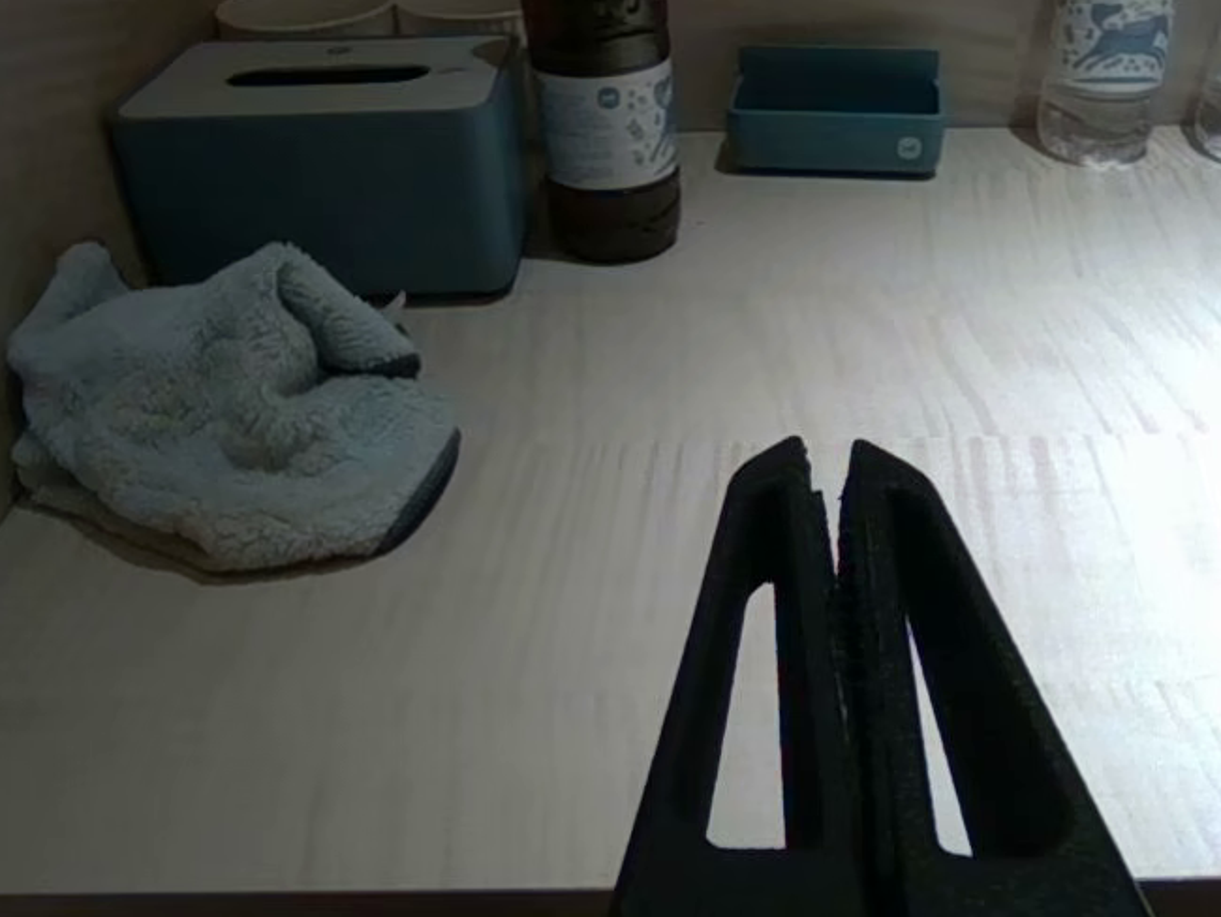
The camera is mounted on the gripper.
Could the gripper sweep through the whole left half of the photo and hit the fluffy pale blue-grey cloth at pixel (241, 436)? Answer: yes
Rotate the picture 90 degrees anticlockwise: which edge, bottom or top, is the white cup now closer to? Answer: bottom
